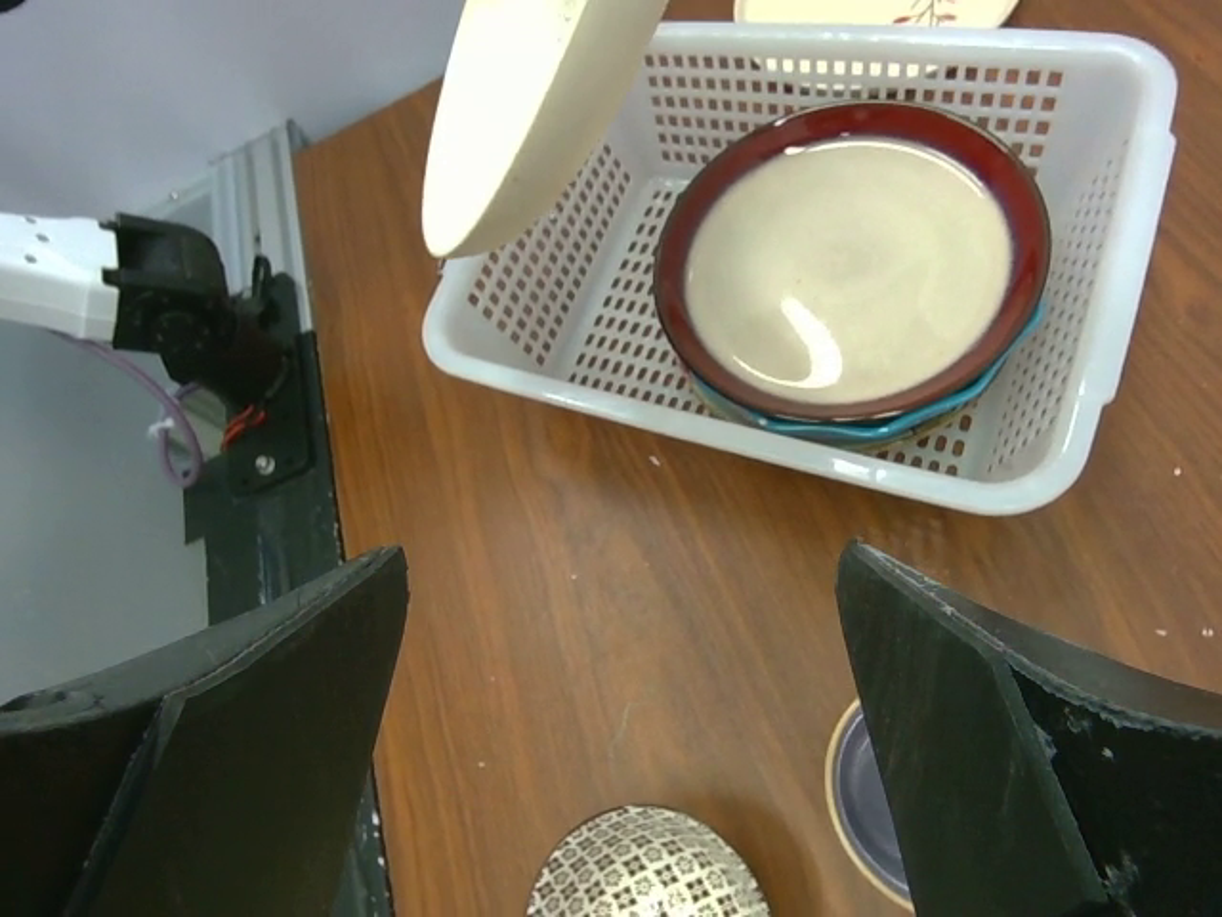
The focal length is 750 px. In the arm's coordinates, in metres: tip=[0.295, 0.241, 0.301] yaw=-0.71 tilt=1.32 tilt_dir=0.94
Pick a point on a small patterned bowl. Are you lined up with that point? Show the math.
Small patterned bowl: at (638, 860)
Where the gripper would land, going straight down: (777, 719)
Error right in the image ≈ -0.058 m
Error up in the image ≈ -0.064 m
Image right, in the arm's axes = (cos(yaw), sin(yaw)) = (cos(-0.71), sin(-0.71)) = (0.758, -0.652)
Image up, in the arm's axes = (-sin(yaw), cos(yaw)) = (0.652, 0.758)
Move = error right · image right + error up · image up = -0.058 · (0.758, -0.652) + (-0.064) · (0.652, 0.758) = (-0.086, -0.011) m
Target = tip + move = (0.295, 0.241) + (-0.086, -0.011) = (0.209, 0.230) m
Length of the move = √((-0.086)² + (-0.011)²) = 0.087 m
Lined up (within 0.02 m)? 0.087 ≥ 0.02, so no
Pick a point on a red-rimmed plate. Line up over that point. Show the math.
Red-rimmed plate: at (846, 285)
Where the gripper would land, going straight down: (777, 719)
Error right in the image ≈ 0.062 m
Error up in the image ≈ 0.212 m
Image right, in the arm's axes = (cos(yaw), sin(yaw)) = (cos(-0.71), sin(-0.71)) = (0.758, -0.652)
Image up, in the arm's axes = (-sin(yaw), cos(yaw)) = (0.652, 0.758)
Move = error right · image right + error up · image up = 0.062 · (0.758, -0.652) + 0.212 · (0.652, 0.758) = (0.185, 0.120) m
Target = tip + move = (0.295, 0.241) + (0.185, 0.120) = (0.480, 0.361) m
Length of the move = √(0.185² + 0.120²) = 0.221 m
Lined up before moving (within 0.02 m)? 0.221 ≥ 0.02, so no
